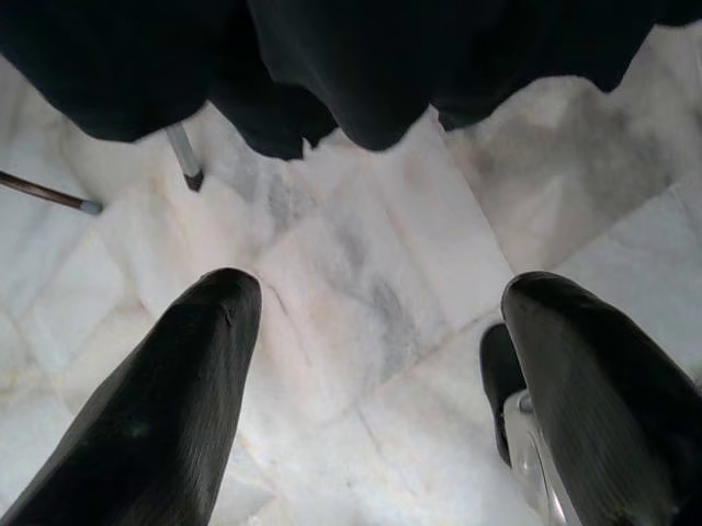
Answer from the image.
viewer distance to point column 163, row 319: 74 mm
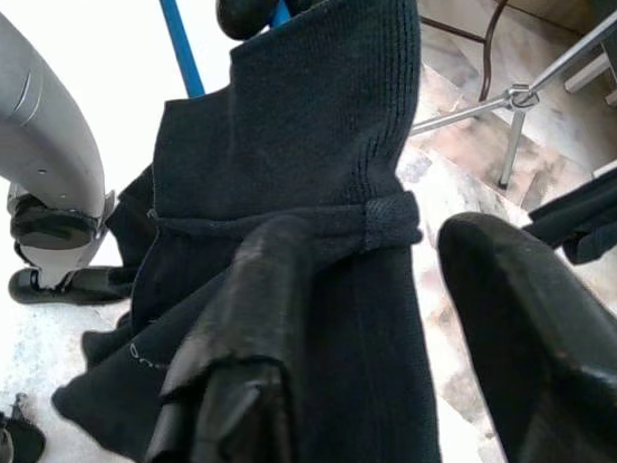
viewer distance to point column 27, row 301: 720 mm
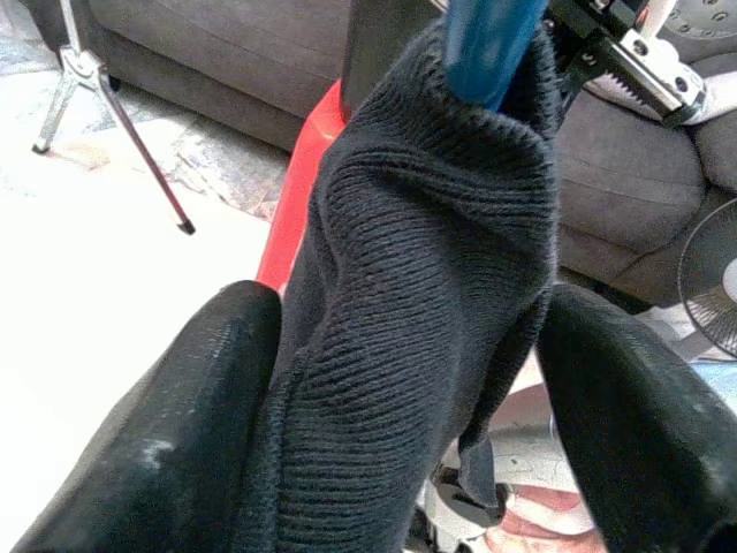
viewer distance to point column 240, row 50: 918 mm
